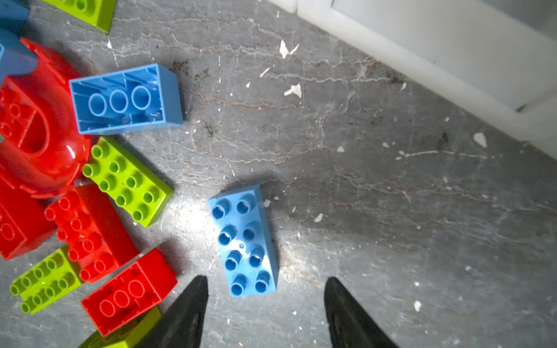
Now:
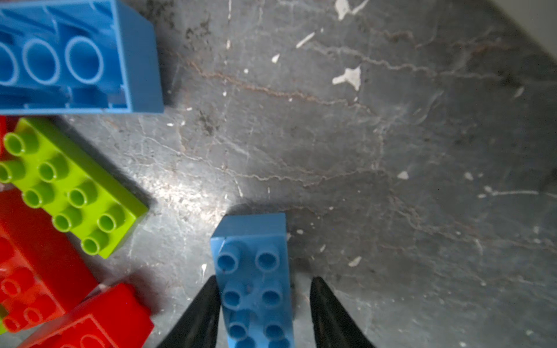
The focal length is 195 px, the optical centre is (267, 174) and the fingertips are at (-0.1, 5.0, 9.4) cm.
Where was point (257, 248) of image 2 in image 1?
[236, 200]
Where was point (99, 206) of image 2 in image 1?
[143, 187]
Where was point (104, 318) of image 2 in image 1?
[145, 266]
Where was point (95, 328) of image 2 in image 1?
[139, 272]
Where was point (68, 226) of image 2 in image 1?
[124, 203]
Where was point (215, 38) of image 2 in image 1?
[211, 78]
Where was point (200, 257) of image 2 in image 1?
[209, 225]
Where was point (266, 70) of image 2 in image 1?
[243, 92]
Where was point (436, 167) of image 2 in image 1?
[361, 141]
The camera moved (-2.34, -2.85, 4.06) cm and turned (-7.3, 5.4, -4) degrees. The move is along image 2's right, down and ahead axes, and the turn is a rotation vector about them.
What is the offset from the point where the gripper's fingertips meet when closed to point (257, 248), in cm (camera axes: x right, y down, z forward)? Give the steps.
In image 1: (236, 200)
Lens distortion: small
Corrected for the turn = (236, 200) rotated by (7.3, -5.4, 4) degrees = (216, 172)
Parallax in y = 172 − 248 = -76 px
Pixels from centre = 172 − 174 = -2 px
Depth = (focal length × move down − pixels from centre × move ahead) ÷ parallax = (195 × (-2.85) − (-2) × 4.06) ÷ (-76) = (-555.75 − (-8.12)) ÷ (-76) = -547.63 ÷ (-76) = 7.2 cm
Right of the camera = (x − centre x) × depth ÷ focal length = (257 − 267) × 7.2 ÷ 195 = -0.4 cm
Down from the camera = (y − centre y) × depth ÷ focal length = (248 − 174) × 7.2 ÷ 195 = 2.7 cm
From the fingertips = (right, down, depth) − fingertips = (-0.4, 2.7, 7.2) − (-0.1, 5.0, 9.4) = (-0.3, -2.3, -2.2) cm
Would closing now pinch that exact spot? no
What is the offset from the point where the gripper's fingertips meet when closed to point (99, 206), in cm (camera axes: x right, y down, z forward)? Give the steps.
In image 1: (143, 187)
Lens distortion: small
Corrected for the turn = (143, 187) rotated by (7.3, -5.4, 4) degrees = (115, 152)
Parallax in y = 152 − 206 = -54 px
Pixels from centre = 152 − 174 = -22 px
Depth = (focal length × move down − pixels from centre × move ahead) ÷ parallax = (195 × (-2.85) − (-22) × 4.06) ÷ (-54) = (-555.75 − (-89.32)) ÷ (-54) = -466.43 ÷ (-54) = 8.6 cm
Right of the camera = (x − centre x) × depth ÷ focal length = (99 − 267) × 8.6 ÷ 195 = -7.4 cm
Down from the camera = (y − centre y) × depth ÷ focal length = (206 − 174) × 8.6 ÷ 195 = 1.4 cm
From the fingertips = (right, down, depth) − fingertips = (-7.4, 1.4, 8.6) − (-0.1, 5.0, 9.4) = (-7.3, -3.6, -0.8) cm
Would closing now pinch that exact spot? no
